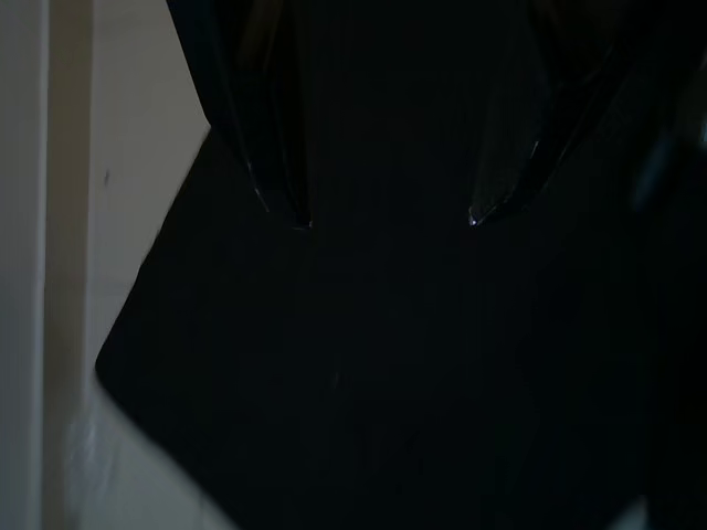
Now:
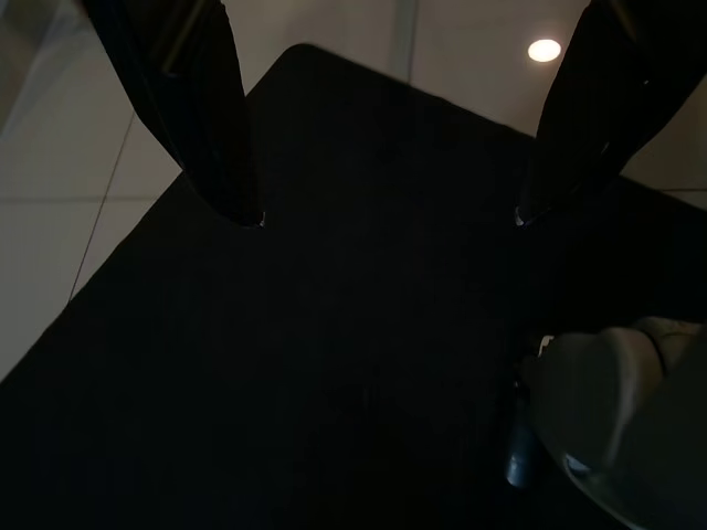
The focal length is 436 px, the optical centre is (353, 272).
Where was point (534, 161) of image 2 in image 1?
on the gripper
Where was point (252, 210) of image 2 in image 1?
on the gripper
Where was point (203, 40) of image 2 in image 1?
on the gripper
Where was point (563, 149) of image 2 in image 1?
on the gripper
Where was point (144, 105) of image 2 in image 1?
on the gripper
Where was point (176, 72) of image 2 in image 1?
on the gripper
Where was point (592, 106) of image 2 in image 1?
on the gripper
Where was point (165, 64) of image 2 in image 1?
on the gripper
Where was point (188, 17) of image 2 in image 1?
on the gripper
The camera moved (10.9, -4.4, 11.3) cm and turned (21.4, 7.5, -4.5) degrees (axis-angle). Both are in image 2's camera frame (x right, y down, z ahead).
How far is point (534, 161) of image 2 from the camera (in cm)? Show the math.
Match in image 1: it moves with the camera, so can't triangulate
Depth by eye ≈ 10.4 cm
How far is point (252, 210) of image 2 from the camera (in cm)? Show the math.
Match in image 1: it moves with the camera, so can't triangulate
Depth by eye ≈ 10.5 cm
